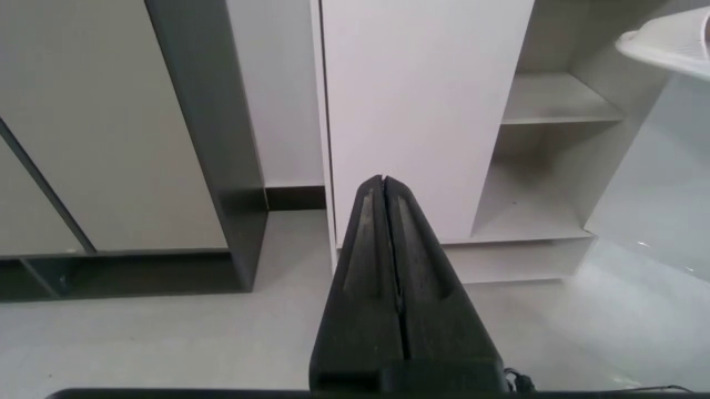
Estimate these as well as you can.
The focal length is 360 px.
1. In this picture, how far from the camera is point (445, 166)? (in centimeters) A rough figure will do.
It's 60 centimeters away.
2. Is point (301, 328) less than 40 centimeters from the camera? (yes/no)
No.
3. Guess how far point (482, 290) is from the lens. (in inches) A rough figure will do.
Depth: 32 inches.
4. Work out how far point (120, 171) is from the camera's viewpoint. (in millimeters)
It's 574 millimeters away.
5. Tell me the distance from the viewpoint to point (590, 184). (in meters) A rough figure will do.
Depth: 0.70 meters.
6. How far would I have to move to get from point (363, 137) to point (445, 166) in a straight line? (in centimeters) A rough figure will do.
Straight line: 15 centimeters.
